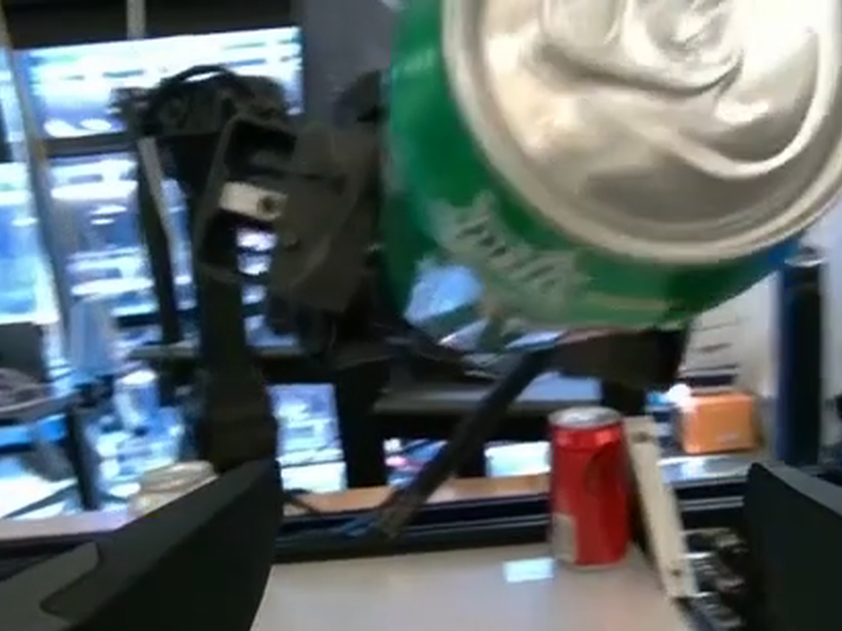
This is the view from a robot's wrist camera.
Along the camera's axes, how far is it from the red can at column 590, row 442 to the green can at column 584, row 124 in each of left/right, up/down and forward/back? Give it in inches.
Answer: left 3.7; up 4.5; back 15.1
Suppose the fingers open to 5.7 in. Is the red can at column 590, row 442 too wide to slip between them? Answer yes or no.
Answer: no
